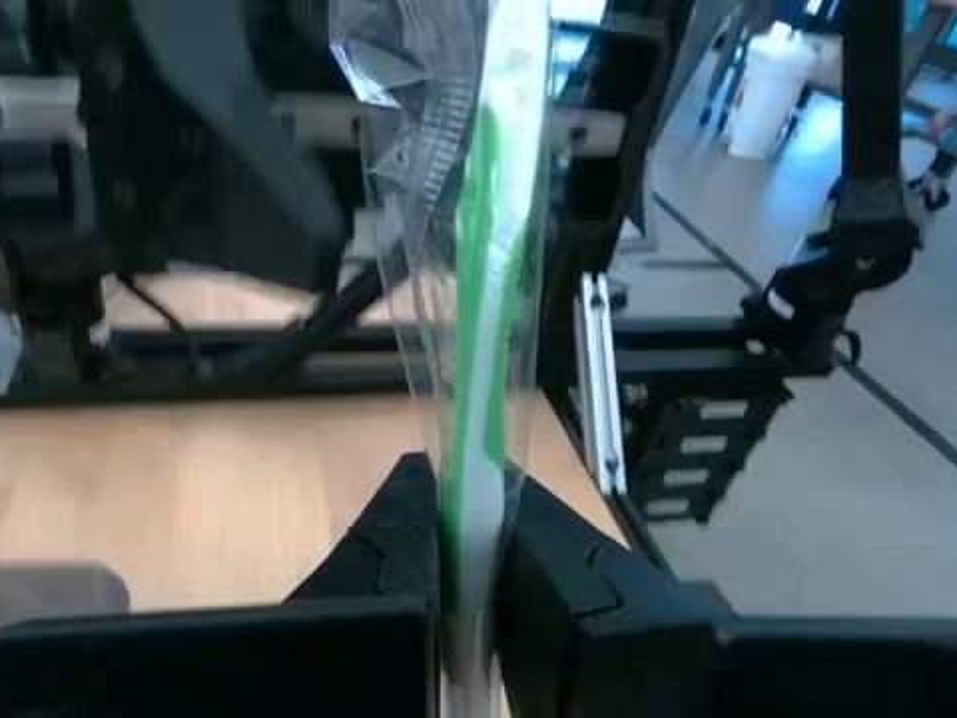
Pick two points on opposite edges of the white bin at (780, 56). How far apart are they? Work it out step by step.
Real span ≈ 30.2 cm
Opposite edges: (743, 84), (793, 109)
Span in the image = √((793 - 743)² + (109 - 84)²) = 56 px
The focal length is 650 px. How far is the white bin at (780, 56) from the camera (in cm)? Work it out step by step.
Depth = focal length × real span / span in the image = 650 × 30.2 / 56 = 350.5 cm
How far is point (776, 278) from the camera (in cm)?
56.0
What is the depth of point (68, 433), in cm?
43.0
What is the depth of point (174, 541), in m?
0.37
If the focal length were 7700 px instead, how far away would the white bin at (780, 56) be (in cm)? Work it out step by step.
Depth = focal length × real span / span in the image = 7700 × 30.2 / 56 = 4152.5 cm
